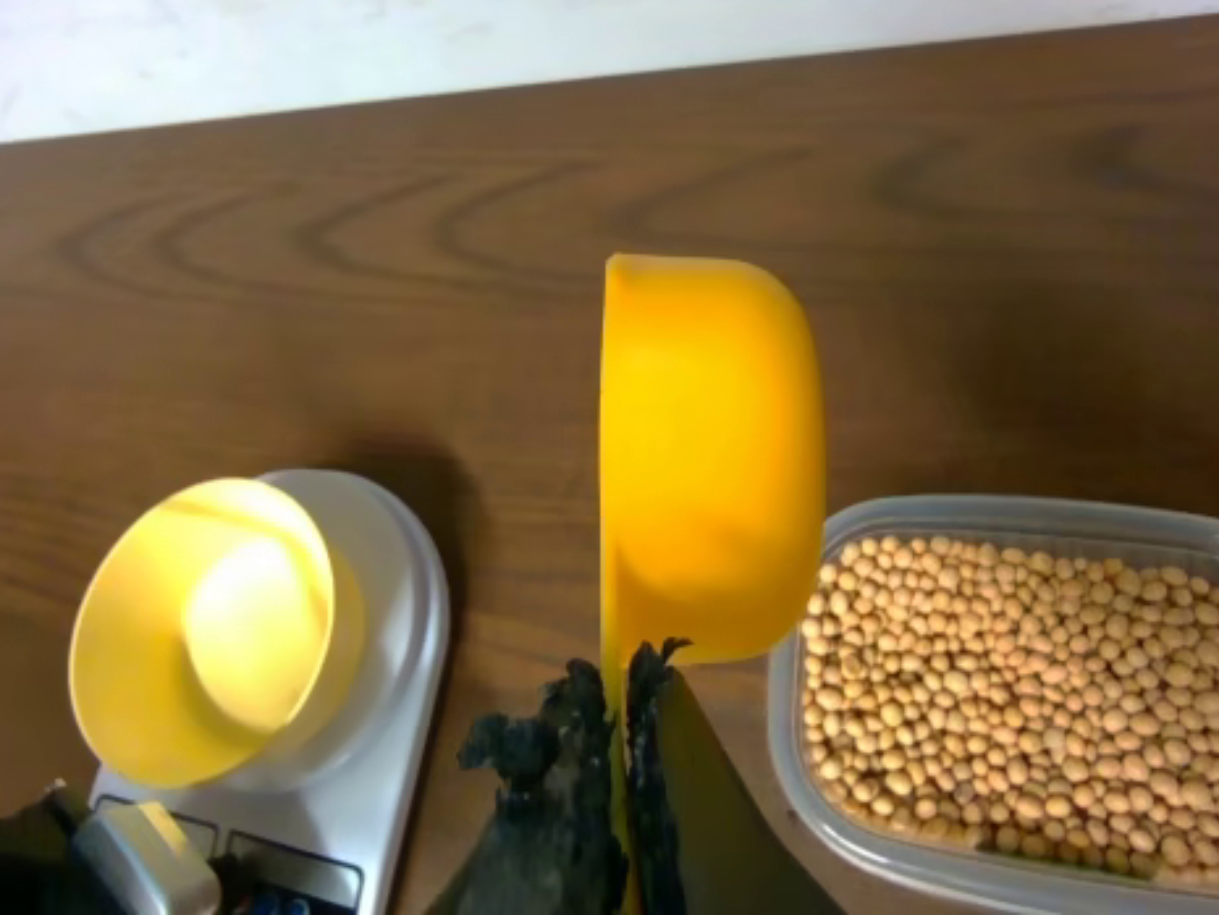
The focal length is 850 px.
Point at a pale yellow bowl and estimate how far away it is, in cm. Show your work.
Pixel: (218, 622)
Edge pixels: (72, 701), (342, 566)
Apparent span = √((342 - 72)² + (701 - 566)²) = 302 px
Actual span ≈ 12.1 cm
Distance from the camera = focal length · actual span / apparent span = 850 · 12.1 / 302 = 34.1 cm
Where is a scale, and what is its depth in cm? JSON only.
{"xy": [313, 819], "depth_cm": 34.7}
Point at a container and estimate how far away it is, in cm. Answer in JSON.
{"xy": [1099, 523], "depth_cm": 26.9}
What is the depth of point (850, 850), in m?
0.249
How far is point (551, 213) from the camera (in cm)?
46.5
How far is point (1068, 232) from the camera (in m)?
0.386
